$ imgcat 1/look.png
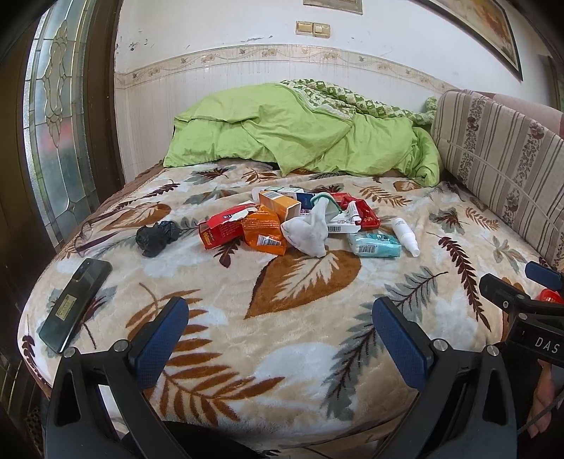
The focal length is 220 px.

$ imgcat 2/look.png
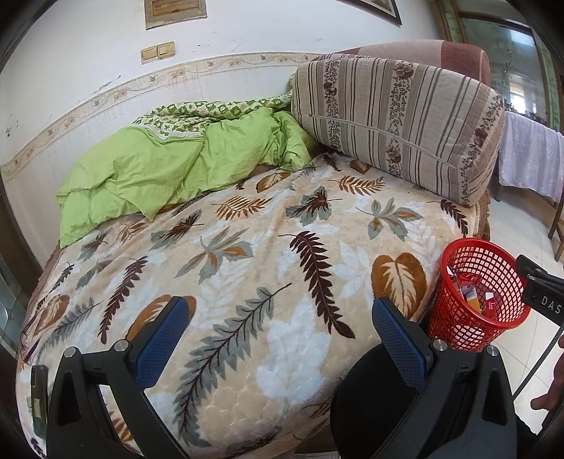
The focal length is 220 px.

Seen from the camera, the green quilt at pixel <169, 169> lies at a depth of 62.4 centimetres.
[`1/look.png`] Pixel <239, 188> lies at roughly 51.5 centimetres from the camera.
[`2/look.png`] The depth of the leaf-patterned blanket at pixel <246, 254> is 39.6 centimetres.
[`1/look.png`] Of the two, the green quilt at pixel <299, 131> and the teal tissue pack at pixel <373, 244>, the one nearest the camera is the teal tissue pack.
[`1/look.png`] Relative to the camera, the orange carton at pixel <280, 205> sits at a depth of 33.1 centimetres.
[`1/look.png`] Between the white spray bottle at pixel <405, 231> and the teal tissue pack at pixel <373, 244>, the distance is 9.4 centimetres.
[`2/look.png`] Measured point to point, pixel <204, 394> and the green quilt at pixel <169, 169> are 65.4 centimetres apart.
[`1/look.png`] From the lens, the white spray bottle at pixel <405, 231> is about 32.9 centimetres away.
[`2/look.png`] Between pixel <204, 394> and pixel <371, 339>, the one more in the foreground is pixel <204, 394>.
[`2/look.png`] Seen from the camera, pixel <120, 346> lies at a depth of 6.0 centimetres.
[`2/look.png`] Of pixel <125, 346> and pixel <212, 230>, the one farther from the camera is pixel <212, 230>.
